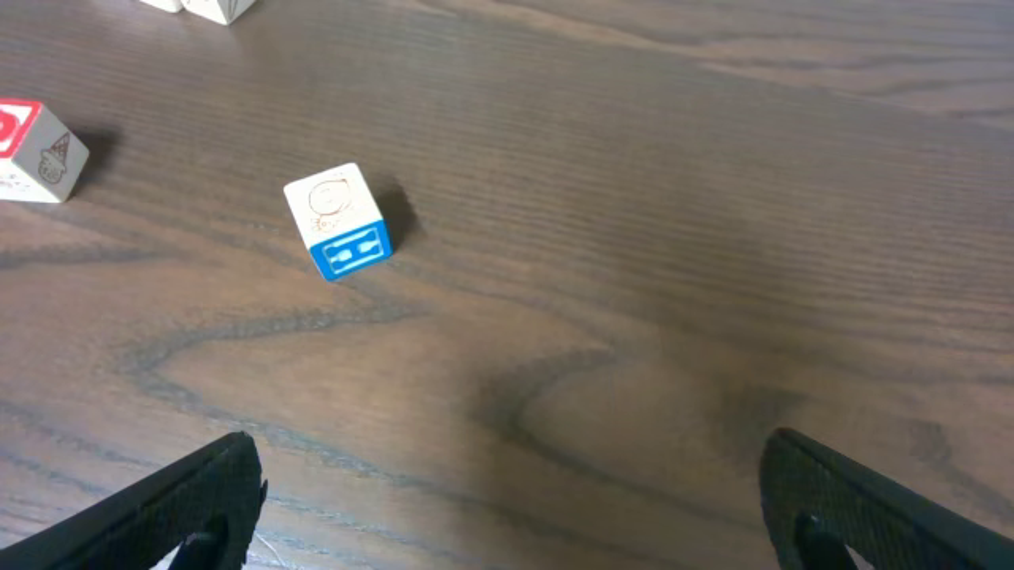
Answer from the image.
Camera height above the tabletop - 20 cm.
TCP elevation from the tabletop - 10 cm.
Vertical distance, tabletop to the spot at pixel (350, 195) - 3 cm.
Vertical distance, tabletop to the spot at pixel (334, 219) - 3 cm.
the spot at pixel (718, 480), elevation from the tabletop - 0 cm.
